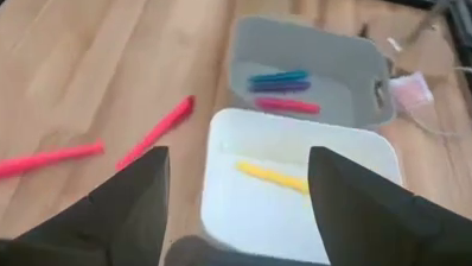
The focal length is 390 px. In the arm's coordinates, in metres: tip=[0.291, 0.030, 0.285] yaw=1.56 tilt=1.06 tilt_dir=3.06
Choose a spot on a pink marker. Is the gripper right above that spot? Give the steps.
Pink marker: at (276, 105)
Spot straight below the gripper: below the image
Gap right in the image: about 0.119 m
Gap up in the image: about 0.266 m
Image right, in the arm's axes = (cos(yaw), sin(yaw)) = (cos(1.56), sin(1.56)) = (0.011, 1.000)
Image up, in the arm's axes = (-sin(yaw), cos(yaw)) = (-1.000, 0.011)
Move = gap right * image right + gap up * image up = 0.119 * (0.011, 1.000) + 0.266 * (-1.000, 0.011) = (-0.265, 0.122) m
New position = tip + move = (0.291, 0.030) + (-0.265, 0.122) = (0.026, 0.152) m
Length of the move = sqrt((-0.265)^2 + 0.122^2) = 0.292 m
Lined up (within 0.02 m)? 0.292 >= 0.02, so no
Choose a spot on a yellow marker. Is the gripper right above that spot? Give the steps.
Yellow marker: at (295, 183)
Spot straight below the gripper: below the image
Gap right in the image: about 0.128 m
Gap up in the image: about 0.152 m
Image right, in the arm's axes = (cos(yaw), sin(yaw)) = (cos(1.56), sin(1.56)) = (0.011, 1.000)
Image up, in the arm's axes = (-sin(yaw), cos(yaw)) = (-1.000, 0.011)
Move = gap right * image right + gap up * image up = 0.128 * (0.011, 1.000) + 0.152 * (-1.000, 0.011) = (-0.151, 0.130) m
New position = tip + move = (0.291, 0.030) + (-0.151, 0.130) = (0.140, 0.160) m
Length of the move = sqrt((-0.151)^2 + 0.130^2) = 0.199 m
Lined up (within 0.02 m)? 0.199 >= 0.02, so no
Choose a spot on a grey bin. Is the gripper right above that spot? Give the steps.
Grey bin: at (279, 46)
Spot straight below the gripper: below the image
Gap right in the image: about 0.122 m
Gap up in the image: about 0.342 m
Image right, in the arm's axes = (cos(yaw), sin(yaw)) = (cos(1.56), sin(1.56)) = (0.011, 1.000)
Image up, in the arm's axes = (-sin(yaw), cos(yaw)) = (-1.000, 0.011)
Move = gap right * image right + gap up * image up = 0.122 * (0.011, 1.000) + 0.342 * (-1.000, 0.011) = (-0.341, 0.126) m
New position = tip + move = (0.291, 0.030) + (-0.341, 0.126) = (-0.050, 0.156) m
Length of the move = sqrt((-0.341)^2 + 0.126^2) = 0.364 m
Lined up (within 0.02 m)? 0.364 >= 0.02, so no
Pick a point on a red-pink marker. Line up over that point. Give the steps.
Red-pink marker: at (13, 166)
Spot straight below the gripper: below the image
Gap right in the image: about -0.180 m
Gap up in the image: about 0.148 m
Image right, in the arm's axes = (cos(yaw), sin(yaw)) = (cos(1.56), sin(1.56)) = (0.011, 1.000)
Image up, in the arm's axes = (-sin(yaw), cos(yaw)) = (-1.000, 0.011)
Move = gap right * image right + gap up * image up = -0.180 * (0.011, 1.000) + 0.148 * (-1.000, 0.011) = (-0.150, -0.178) m
New position = tip + move = (0.291, 0.030) + (-0.150, -0.178) = (0.141, -0.148) m
Length of the move = sqrt((-0.150)^2 + (-0.178)^2) = 0.233 m
Lined up to begin with (within 0.02 m)? 0.233 >= 0.02, so no
